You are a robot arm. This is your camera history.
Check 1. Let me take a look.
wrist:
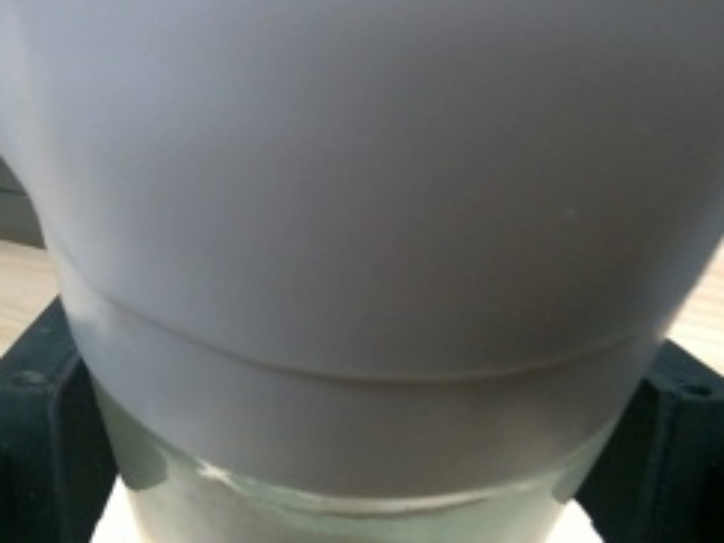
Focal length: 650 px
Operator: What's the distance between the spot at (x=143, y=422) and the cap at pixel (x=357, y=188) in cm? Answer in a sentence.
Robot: Measured point to point, the spot at (x=143, y=422) and the cap at pixel (x=357, y=188) are 3.8 cm apart.
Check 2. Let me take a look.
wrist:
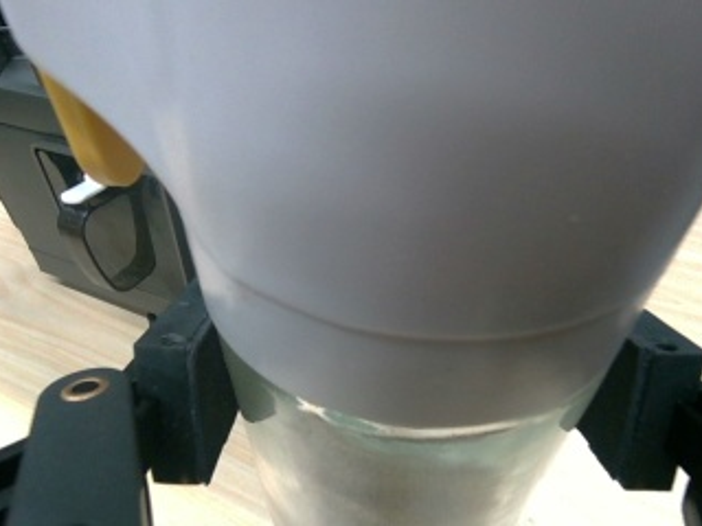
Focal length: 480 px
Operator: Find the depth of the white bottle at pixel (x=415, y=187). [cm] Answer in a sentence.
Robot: The white bottle at pixel (x=415, y=187) sits 4.0 cm from the camera.
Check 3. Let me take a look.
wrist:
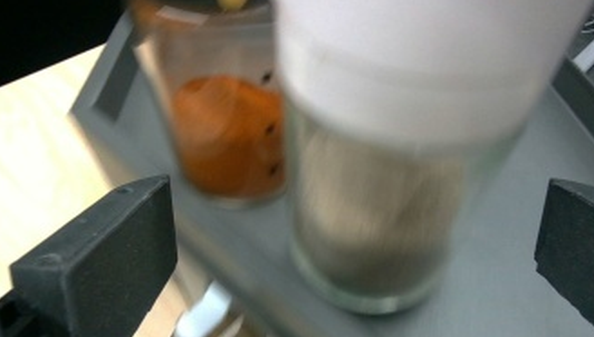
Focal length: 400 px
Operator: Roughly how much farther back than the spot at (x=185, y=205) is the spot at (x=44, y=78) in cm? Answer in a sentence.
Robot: The depth of the spot at (x=44, y=78) exceeds that of the spot at (x=185, y=205) by 28.1 cm.
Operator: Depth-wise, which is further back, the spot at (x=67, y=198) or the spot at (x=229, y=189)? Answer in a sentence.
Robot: Seen from the camera, of the spot at (x=67, y=198) and the spot at (x=229, y=189) the further one is the spot at (x=67, y=198).
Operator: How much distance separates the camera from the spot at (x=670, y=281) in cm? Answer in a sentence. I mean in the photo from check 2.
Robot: From where the picture was taken, the spot at (x=670, y=281) is about 31.7 cm away.
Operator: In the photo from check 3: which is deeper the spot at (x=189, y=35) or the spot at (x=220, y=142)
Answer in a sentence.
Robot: Comparing the spot at (x=220, y=142) and the spot at (x=189, y=35), the more distant object is the spot at (x=220, y=142).
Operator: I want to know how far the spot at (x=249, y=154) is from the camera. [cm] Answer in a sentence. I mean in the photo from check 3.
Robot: The picture puts the spot at (x=249, y=154) at a depth of 20.5 cm.
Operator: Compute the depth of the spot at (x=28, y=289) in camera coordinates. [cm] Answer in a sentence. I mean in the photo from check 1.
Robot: Relative to the camera, the spot at (x=28, y=289) sits at a depth of 26.9 cm.
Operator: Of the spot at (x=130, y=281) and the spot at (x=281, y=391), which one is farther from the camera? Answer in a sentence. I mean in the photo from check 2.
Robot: Comparing the spot at (x=130, y=281) and the spot at (x=281, y=391), the more distant object is the spot at (x=130, y=281).
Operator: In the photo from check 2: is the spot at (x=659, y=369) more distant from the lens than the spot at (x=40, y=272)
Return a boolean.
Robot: false
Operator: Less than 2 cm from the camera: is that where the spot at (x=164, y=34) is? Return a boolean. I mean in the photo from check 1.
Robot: false
